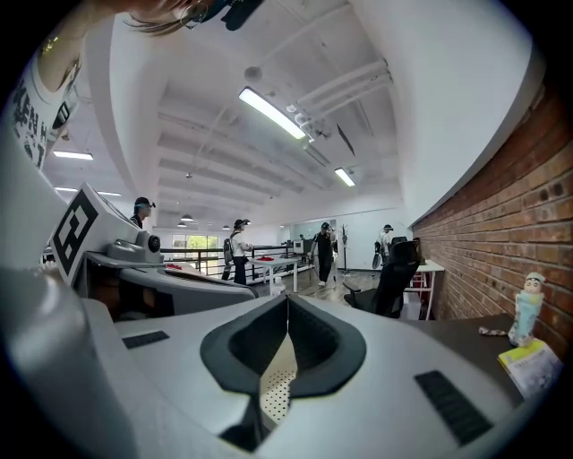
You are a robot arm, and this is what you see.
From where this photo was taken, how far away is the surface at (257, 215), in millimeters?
6141 mm
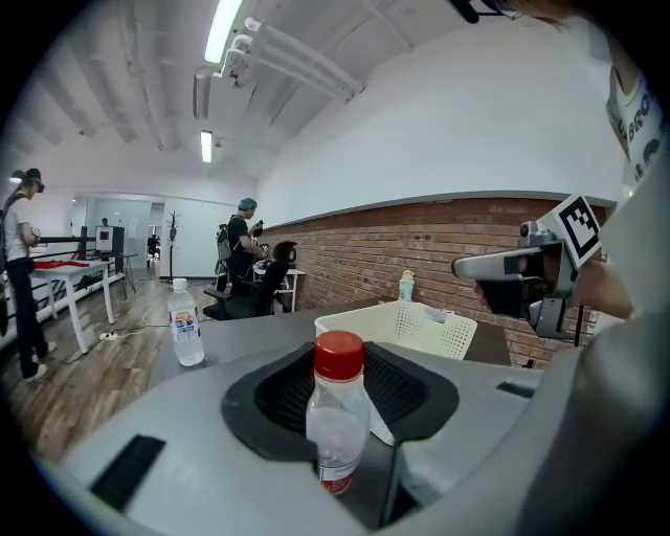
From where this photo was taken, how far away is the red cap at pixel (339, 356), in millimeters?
96 mm
